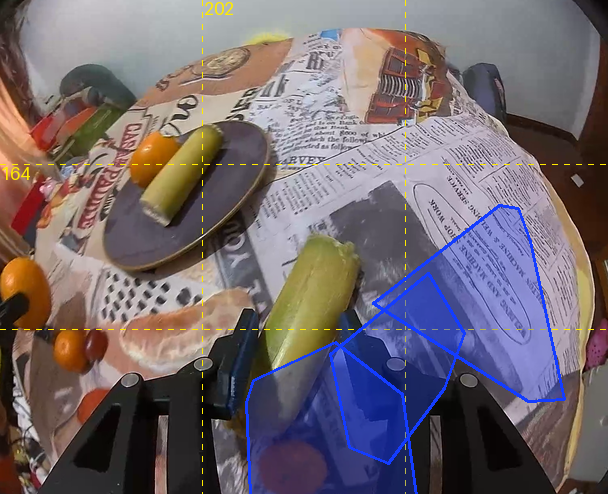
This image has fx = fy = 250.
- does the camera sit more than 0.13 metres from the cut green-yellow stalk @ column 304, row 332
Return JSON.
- {"result": false}
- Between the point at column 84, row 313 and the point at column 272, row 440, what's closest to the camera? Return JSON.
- {"result": "point at column 272, row 440"}
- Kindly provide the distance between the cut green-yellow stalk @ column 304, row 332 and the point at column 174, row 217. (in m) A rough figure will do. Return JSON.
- {"result_m": 0.17}
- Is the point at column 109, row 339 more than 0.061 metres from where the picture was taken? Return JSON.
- {"result": true}
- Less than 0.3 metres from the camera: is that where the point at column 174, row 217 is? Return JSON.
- {"result": true}
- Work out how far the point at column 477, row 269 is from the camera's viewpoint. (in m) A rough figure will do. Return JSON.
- {"result_m": 0.13}
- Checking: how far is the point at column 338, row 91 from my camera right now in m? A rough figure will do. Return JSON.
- {"result_m": 0.27}
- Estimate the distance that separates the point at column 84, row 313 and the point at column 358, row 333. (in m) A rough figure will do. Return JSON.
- {"result_m": 0.25}
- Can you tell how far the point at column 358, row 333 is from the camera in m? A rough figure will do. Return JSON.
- {"result_m": 0.10}
